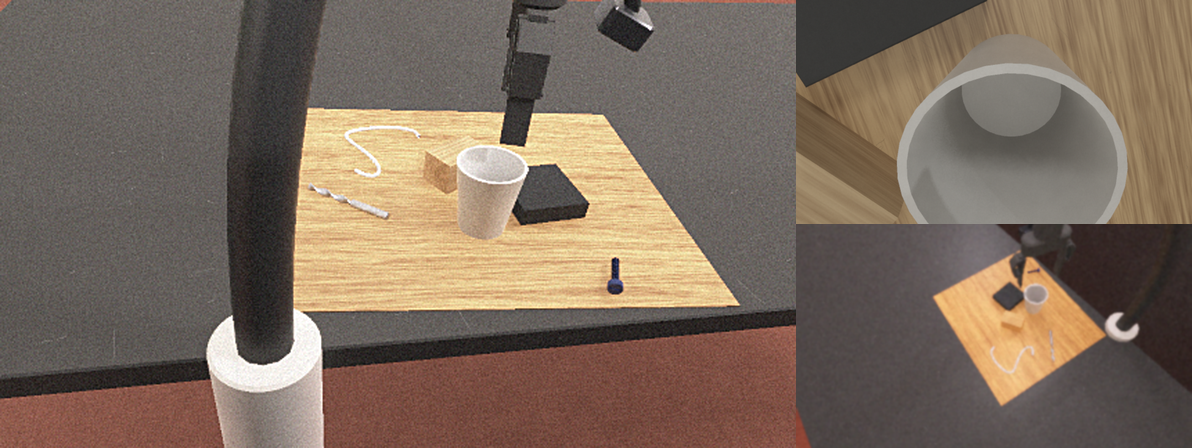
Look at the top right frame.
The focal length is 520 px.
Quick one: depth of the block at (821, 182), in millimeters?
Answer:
211 mm
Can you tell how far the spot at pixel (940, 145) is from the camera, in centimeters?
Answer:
19.7 cm
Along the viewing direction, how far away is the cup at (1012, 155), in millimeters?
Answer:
225 mm
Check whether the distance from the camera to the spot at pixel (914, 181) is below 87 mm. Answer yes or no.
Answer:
no
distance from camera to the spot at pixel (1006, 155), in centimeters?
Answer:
22.5 cm
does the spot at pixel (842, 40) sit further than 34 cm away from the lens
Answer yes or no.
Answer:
no
